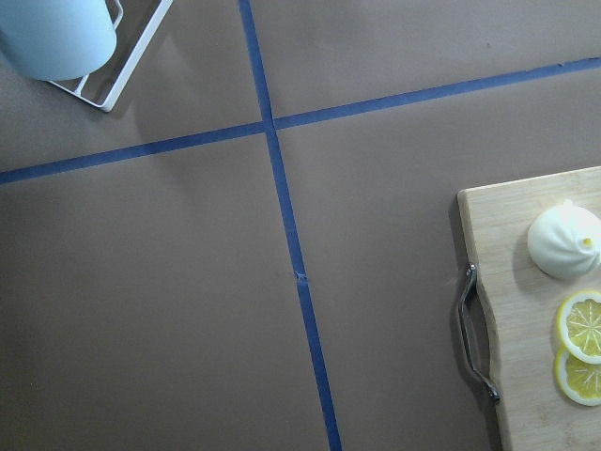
Need depth of the point at (x=481, y=39) from the camera. Use cm. Number only. Answer: 38.9
The point at (x=38, y=371) closer than 60 cm to the lens? Answer: Yes.
Estimate, in the real 3D scene, the distance from the point at (x=327, y=256) to the point at (x=99, y=38). Use cm. Number only. Answer: 23.2
is the point at (x=99, y=38) more distant from the lens than the point at (x=521, y=261) Answer: No.
For this image, determine the depth of the point at (x=327, y=256). Use cm. Number only. Answer: 37.6
The point at (x=511, y=331) is how far from the camera? Use cm. Number only. Answer: 36.1
What distance separates the point at (x=185, y=60) from the camera? Use cm. Number only. Answer: 37.9
Using depth, how far is the point at (x=481, y=39) from the point at (x=521, y=261)? Use cm. Number only. Answer: 19.9
